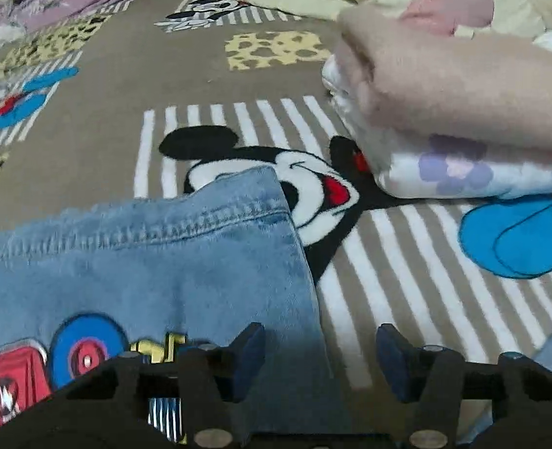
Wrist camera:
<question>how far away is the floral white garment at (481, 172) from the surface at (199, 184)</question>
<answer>20.0 centimeters</answer>
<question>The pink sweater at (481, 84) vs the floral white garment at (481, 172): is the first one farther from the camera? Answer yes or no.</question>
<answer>No</answer>
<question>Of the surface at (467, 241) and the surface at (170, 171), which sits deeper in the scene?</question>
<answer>The surface at (170, 171)</answer>
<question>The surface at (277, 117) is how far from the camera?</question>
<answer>32.7 centimeters</answer>
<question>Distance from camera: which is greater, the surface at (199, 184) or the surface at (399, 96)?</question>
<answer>The surface at (199, 184)</answer>
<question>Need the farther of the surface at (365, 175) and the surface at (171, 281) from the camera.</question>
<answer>The surface at (365, 175)</answer>
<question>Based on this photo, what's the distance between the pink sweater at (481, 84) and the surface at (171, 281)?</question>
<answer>20.7 centimeters</answer>
